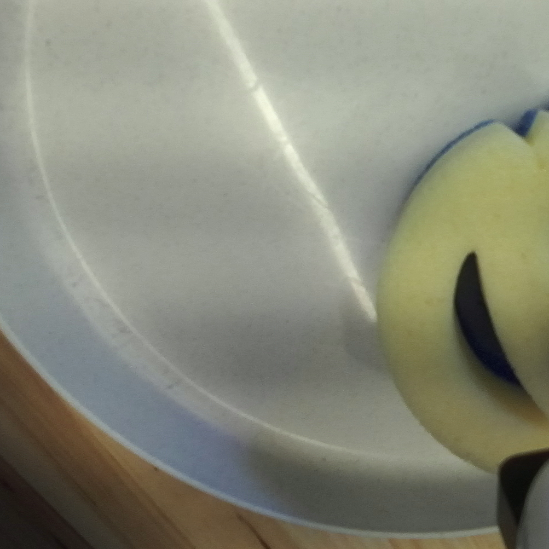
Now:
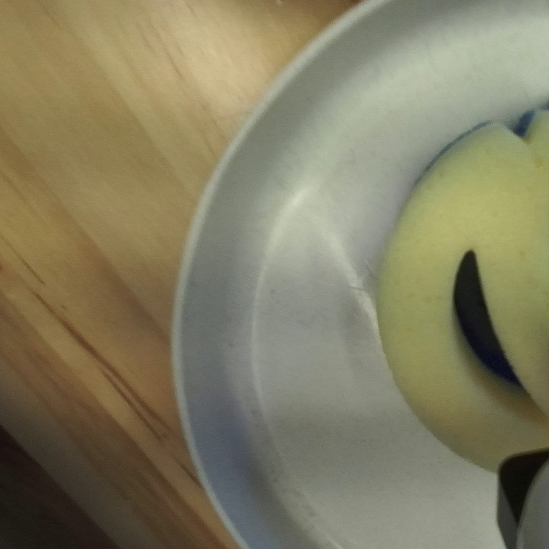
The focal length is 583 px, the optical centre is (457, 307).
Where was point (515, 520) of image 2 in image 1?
on the gripper
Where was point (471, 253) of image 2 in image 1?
moved
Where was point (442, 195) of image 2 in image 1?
moved
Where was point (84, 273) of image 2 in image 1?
out of view
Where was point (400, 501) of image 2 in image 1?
[231, 325]
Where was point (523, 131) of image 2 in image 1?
moved
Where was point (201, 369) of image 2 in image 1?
out of view
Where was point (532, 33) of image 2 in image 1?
out of view
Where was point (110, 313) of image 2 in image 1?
out of view
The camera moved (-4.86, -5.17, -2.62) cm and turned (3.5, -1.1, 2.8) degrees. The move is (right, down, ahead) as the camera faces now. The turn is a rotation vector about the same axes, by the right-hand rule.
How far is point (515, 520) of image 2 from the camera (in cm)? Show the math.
In image 1: it moves with the camera, so can't triangulate
Depth by eye ≈ 9.2 cm
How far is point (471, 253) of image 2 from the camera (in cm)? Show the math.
In image 1: it moved, so can't triangulate
Depth by eye ≈ 15.5 cm
